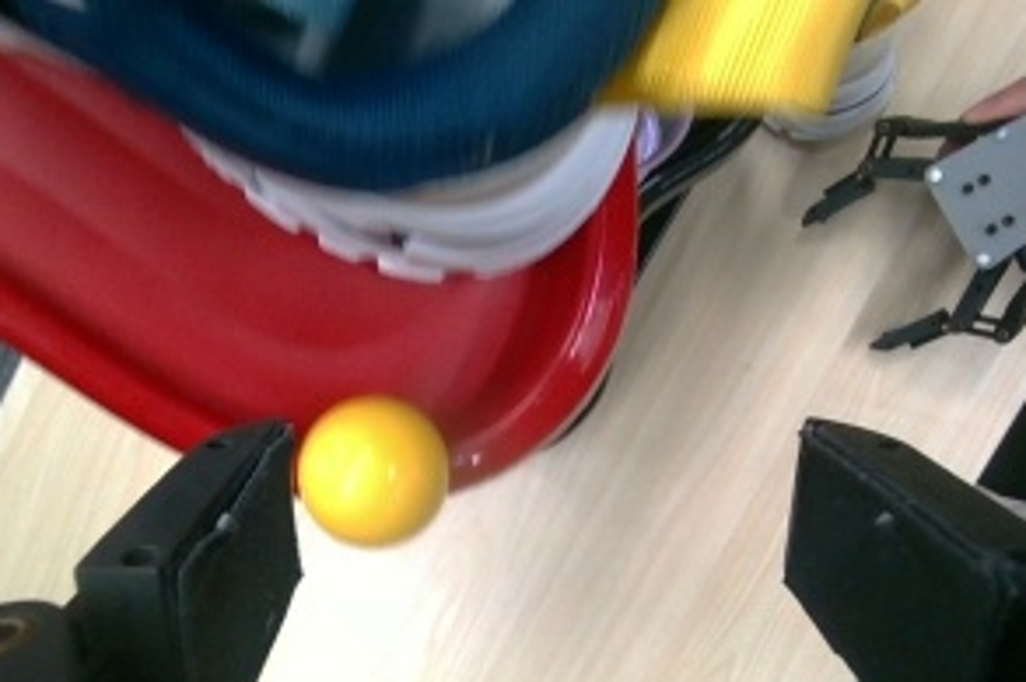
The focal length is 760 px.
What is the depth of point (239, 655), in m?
0.081
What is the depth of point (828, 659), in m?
0.470
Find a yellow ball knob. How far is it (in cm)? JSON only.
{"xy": [372, 470], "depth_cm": 15.1}
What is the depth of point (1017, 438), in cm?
63.0
